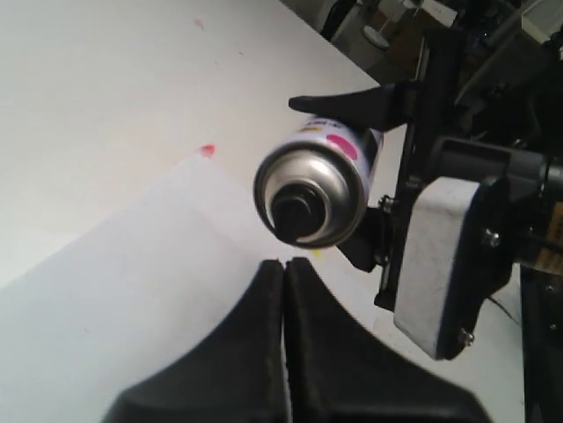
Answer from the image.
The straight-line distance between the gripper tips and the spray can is 0.089 m.
